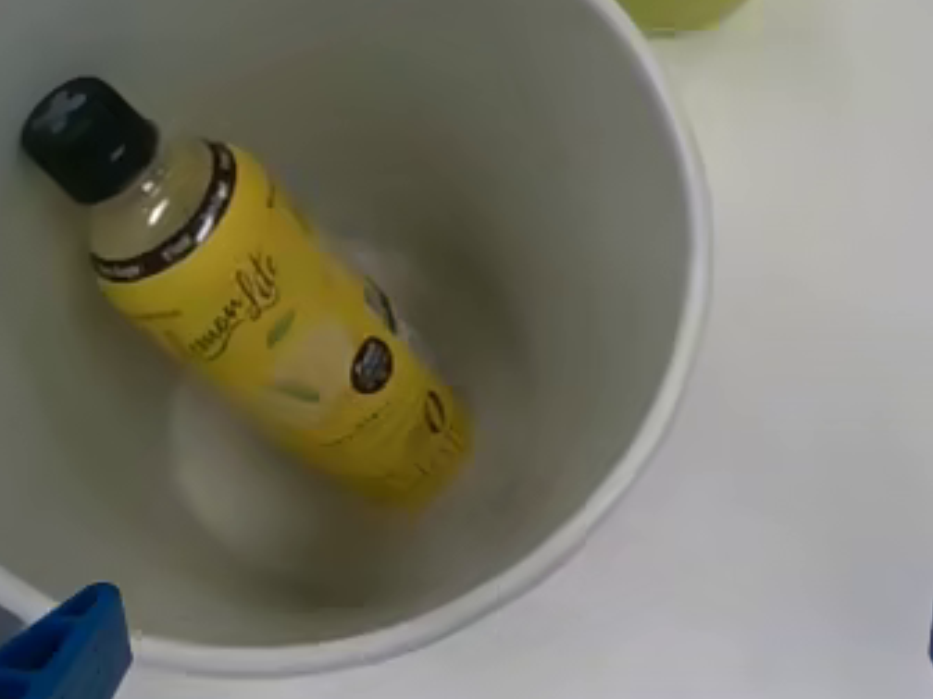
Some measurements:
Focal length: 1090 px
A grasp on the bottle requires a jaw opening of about 2.2 inches.
